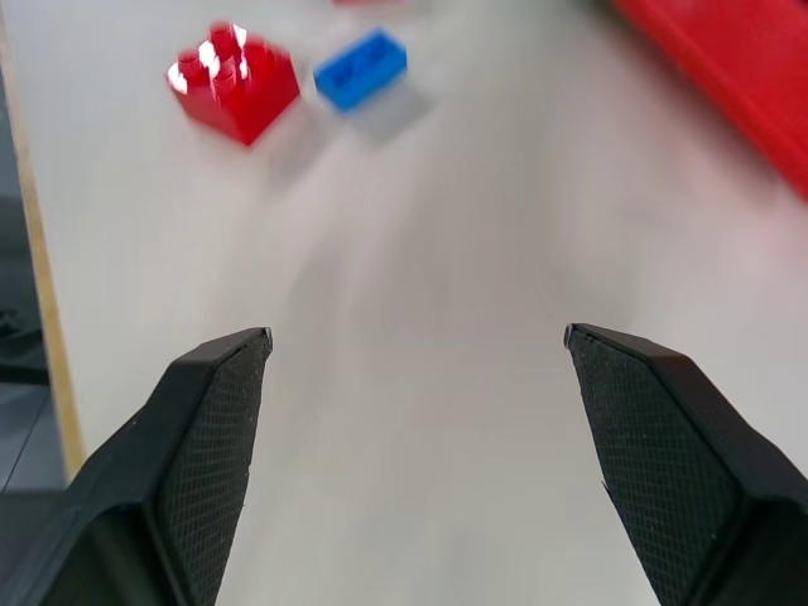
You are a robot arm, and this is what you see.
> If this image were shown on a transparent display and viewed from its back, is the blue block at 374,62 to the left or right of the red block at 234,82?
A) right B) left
B
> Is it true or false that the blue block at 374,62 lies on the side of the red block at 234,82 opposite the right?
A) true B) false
B
